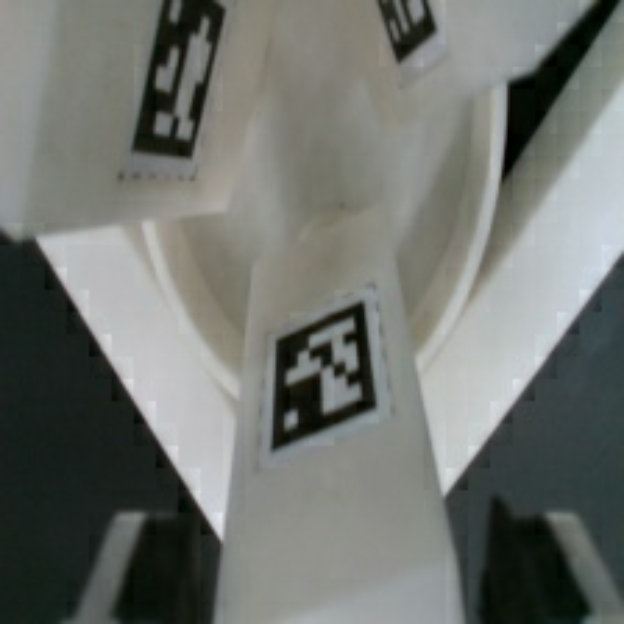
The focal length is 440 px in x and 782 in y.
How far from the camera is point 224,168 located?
11.2cm

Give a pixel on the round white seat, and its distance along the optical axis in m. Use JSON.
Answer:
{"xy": [469, 224], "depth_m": 0.122}

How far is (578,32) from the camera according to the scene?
133 mm

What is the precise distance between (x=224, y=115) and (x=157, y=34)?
3.0 cm

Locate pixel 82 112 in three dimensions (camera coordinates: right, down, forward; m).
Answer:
(-0.035, -0.016, 0.067)

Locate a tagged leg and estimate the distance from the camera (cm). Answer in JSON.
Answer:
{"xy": [330, 391], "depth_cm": 8.2}

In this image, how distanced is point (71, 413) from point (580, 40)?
188 mm

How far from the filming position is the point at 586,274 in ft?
0.383

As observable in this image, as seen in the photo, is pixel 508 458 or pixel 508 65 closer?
pixel 508 65

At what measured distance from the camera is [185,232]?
0.139 meters

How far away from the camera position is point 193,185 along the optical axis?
10.2 centimetres

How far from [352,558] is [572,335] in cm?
11.9

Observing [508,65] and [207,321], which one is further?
[207,321]

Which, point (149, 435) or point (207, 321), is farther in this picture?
point (149, 435)

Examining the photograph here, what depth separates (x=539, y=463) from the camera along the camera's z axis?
0.156 meters

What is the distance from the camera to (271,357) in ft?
0.306

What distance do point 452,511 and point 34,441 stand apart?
0.158 m

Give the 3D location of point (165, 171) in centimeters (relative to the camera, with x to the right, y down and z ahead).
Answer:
(-3.1, -1.6, 9.1)

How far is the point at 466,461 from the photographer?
12.6cm
